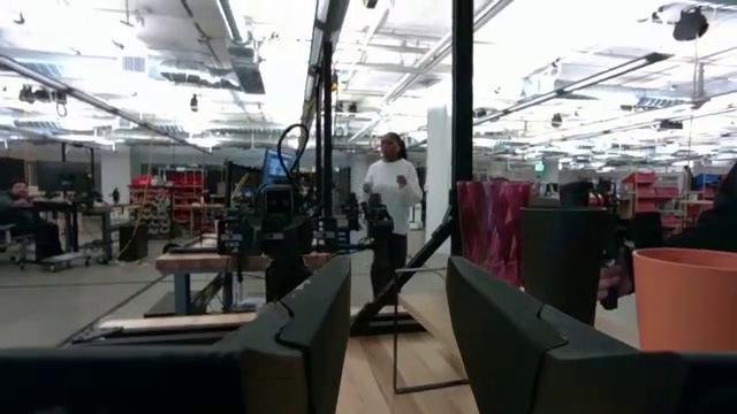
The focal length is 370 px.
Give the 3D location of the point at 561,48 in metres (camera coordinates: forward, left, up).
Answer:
(4.344, -2.236, 1.899)

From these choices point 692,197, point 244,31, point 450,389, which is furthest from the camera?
point 692,197

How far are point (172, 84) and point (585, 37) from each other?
5351mm

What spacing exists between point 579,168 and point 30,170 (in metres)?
7.859

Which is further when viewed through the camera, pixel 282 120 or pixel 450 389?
pixel 282 120

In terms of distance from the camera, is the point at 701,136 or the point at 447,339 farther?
the point at 701,136

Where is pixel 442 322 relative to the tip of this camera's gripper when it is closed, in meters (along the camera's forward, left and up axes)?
(0.309, -0.070, -0.107)

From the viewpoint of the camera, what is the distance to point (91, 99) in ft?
16.784

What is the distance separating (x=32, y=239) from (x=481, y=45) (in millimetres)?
6399

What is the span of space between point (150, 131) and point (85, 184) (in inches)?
45.75

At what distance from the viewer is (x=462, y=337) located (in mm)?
93

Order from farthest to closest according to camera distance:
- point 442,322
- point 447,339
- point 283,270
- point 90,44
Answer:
point 90,44, point 283,270, point 442,322, point 447,339

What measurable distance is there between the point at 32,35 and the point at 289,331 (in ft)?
20.155

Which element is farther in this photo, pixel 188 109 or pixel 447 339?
pixel 188 109

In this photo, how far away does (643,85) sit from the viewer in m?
4.989

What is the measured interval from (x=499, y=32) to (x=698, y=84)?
2.961 metres

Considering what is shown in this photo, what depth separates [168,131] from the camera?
552.4 centimetres

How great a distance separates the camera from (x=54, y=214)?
16.912 ft

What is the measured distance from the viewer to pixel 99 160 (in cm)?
549.4

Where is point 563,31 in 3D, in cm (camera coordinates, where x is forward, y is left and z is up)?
(398.8, -208.0, 193.2)

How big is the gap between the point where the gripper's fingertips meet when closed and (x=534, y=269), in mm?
289

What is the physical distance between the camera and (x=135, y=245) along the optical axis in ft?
18.017

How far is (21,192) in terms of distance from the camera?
4.978 m

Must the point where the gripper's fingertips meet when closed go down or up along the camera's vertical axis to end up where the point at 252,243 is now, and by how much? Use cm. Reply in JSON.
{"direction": "down", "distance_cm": 3.1}

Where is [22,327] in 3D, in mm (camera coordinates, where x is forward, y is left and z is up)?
(3008, 2838, -953)

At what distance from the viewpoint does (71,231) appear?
5288 mm

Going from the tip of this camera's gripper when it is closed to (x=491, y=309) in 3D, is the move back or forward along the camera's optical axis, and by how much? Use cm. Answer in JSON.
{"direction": "back", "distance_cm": 3.2}
